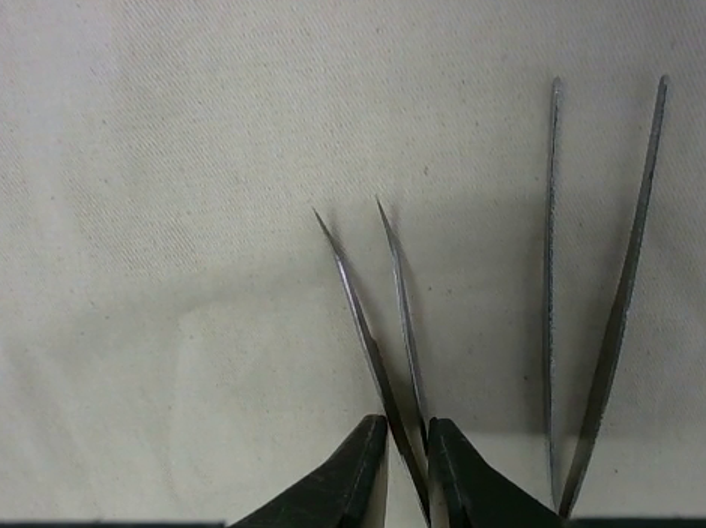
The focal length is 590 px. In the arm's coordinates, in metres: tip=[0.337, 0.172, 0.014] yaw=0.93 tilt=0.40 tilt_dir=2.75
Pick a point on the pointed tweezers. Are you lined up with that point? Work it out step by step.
Pointed tweezers: at (370, 345)
Spot straight below the gripper: (400, 406)
Error right in the picture ≈ -0.007 m
Error up in the picture ≈ 0.018 m
Picture right, in the arm's axes = (cos(yaw), sin(yaw)) = (cos(0.93), sin(0.93)) = (0.598, 0.802)
Picture up, in the arm's axes = (-sin(yaw), cos(yaw)) = (-0.802, 0.598)
Move = error right * picture right + error up * picture up = -0.007 * (0.598, 0.802) + 0.018 * (-0.802, 0.598) = (-0.019, 0.005) m
New position = tip + move = (0.337, 0.172) + (-0.019, 0.005) = (0.318, 0.177) m
Length of the move = sqrt((-0.019)^2 + 0.005^2) = 0.01965 m
Lined up (within 0.02 m)? 0.01965 < 0.02, so yes
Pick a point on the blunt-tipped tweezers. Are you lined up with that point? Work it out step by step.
Blunt-tipped tweezers: at (567, 485)
Spot straight below the gripper: (400, 406)
Error right in the picture ≈ 0.046 m
Error up in the picture ≈ -0.023 m
Picture right, in the arm's axes = (cos(yaw), sin(yaw)) = (cos(0.93), sin(0.93)) = (0.598, 0.802)
Picture up, in the arm's axes = (-sin(yaw), cos(yaw)) = (-0.802, 0.598)
Move = error right * picture right + error up * picture up = 0.046 * (0.598, 0.802) + (-0.023) * (-0.802, 0.598) = (0.046, 0.023) m
New position = tip + move = (0.337, 0.172) + (0.046, 0.023) = (0.383, 0.195) m
Length of the move = sqrt(0.046^2 + 0.023^2) = 0.051 m
Lined up (within 0.02 m)? 0.051 >= 0.02, so no
